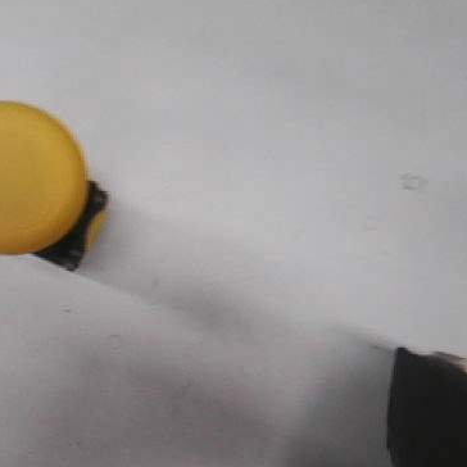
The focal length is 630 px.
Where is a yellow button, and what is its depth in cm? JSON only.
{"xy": [7, 175], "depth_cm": 15.2}
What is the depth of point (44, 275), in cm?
22.5
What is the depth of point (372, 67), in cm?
24.4
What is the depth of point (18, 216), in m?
0.151
